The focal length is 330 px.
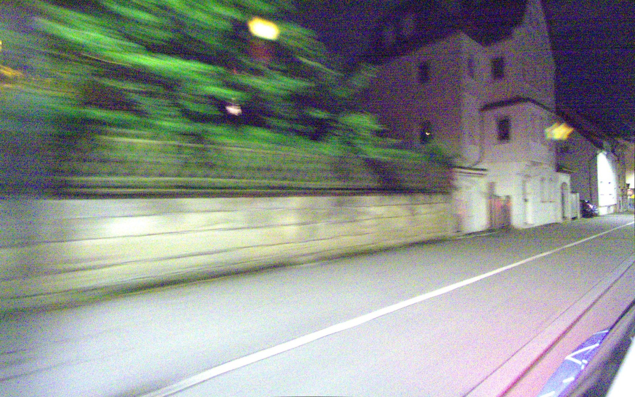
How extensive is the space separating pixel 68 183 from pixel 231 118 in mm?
5288

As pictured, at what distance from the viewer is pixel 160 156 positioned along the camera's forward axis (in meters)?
5.22

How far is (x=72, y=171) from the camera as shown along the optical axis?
4.78m

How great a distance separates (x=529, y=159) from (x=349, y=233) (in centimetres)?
1134

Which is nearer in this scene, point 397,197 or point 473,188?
point 397,197

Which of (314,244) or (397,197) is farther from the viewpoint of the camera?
(397,197)

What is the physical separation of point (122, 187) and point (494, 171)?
621 inches

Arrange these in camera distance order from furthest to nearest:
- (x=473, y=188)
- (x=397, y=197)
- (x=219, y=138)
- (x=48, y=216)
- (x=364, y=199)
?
1. (x=473, y=188)
2. (x=397, y=197)
3. (x=364, y=199)
4. (x=219, y=138)
5. (x=48, y=216)

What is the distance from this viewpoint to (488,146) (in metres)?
15.8

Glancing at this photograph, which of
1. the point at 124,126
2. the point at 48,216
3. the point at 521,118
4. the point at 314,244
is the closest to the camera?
the point at 48,216

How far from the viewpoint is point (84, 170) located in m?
4.59

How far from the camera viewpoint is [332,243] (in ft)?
24.6

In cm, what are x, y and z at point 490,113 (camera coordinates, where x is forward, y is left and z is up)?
(1573, -851, 373)

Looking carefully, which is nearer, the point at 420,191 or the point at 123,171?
the point at 123,171

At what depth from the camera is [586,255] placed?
806 centimetres

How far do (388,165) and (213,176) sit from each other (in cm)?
537

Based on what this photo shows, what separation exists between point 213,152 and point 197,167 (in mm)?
725

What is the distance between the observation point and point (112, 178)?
15.8 feet

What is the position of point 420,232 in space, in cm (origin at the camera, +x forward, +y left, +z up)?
(983, -321, -109)

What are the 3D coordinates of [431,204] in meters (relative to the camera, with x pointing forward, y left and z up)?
(10.27, -3.71, -0.30)

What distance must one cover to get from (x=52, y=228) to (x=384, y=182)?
23.4 ft

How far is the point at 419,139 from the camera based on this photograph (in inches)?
659

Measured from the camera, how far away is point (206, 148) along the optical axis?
6013mm
